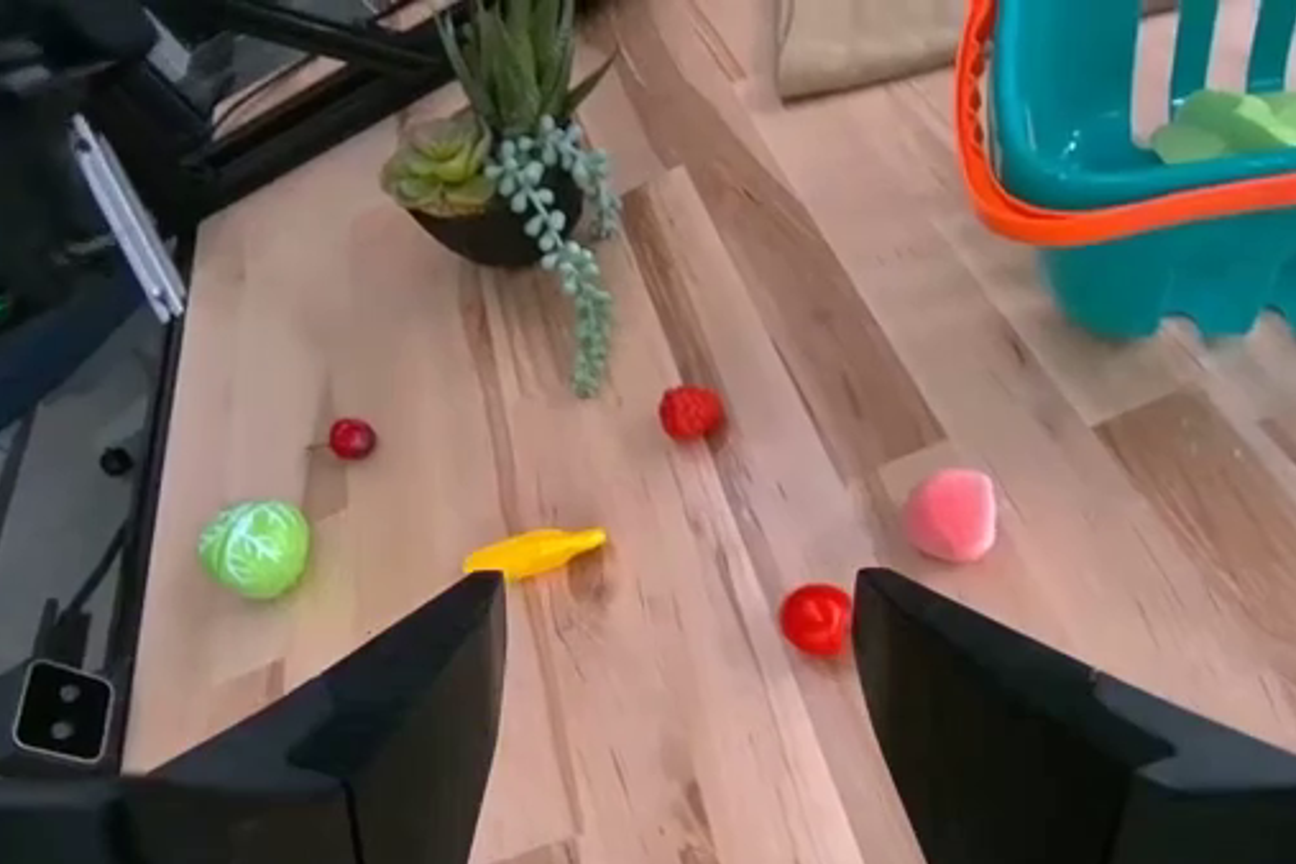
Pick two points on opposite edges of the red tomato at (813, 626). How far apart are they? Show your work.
Physical size ≈ 2.4 cm
Edges: (808, 653), (822, 583)
Apparent size = sqrt((822 - 808)^2 + (653 - 583)^2) = 71 px
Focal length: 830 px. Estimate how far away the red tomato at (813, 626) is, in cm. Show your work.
Depth = focal length * physical size / apparent size = 830 * 2.4 / 71 = 28.1 cm
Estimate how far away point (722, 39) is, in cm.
50.8
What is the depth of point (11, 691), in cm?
36.7
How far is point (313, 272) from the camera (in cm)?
55.0
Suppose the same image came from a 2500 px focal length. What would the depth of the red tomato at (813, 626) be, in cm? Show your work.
Depth = focal length * physical size / apparent size = 2500 * 2.4 / 71 = 84.5 cm
